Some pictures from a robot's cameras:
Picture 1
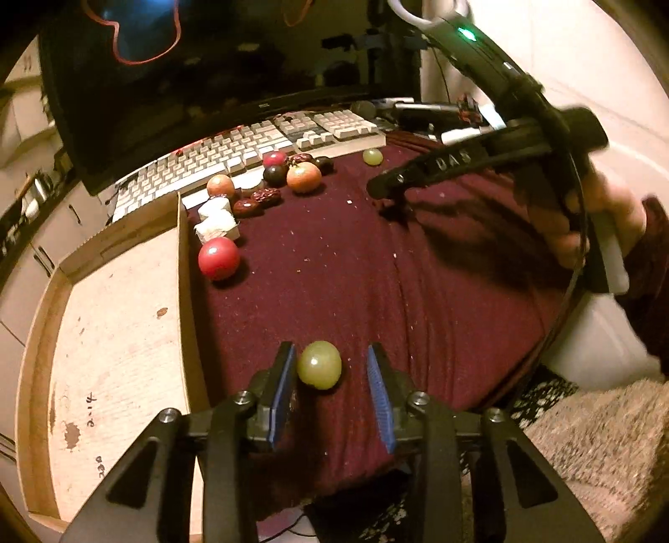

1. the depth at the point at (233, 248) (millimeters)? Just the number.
177
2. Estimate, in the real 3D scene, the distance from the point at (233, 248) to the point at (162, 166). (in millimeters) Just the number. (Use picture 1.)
284
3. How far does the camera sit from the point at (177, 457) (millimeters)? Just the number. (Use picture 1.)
52
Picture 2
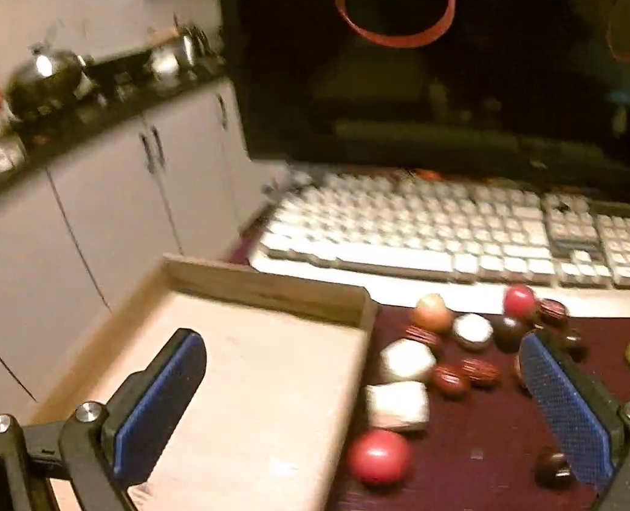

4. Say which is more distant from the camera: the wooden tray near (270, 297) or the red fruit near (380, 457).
wooden tray
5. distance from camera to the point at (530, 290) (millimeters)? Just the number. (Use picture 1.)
147
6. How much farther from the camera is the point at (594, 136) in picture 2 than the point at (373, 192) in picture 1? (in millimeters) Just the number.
111
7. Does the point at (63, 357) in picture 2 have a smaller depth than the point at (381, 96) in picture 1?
Nope.
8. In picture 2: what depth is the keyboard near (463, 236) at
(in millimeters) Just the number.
340
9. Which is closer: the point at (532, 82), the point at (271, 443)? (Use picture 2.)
point at (271, 443)
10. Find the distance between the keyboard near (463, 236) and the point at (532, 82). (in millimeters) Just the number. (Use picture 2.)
177
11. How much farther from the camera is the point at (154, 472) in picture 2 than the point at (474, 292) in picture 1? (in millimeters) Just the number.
51
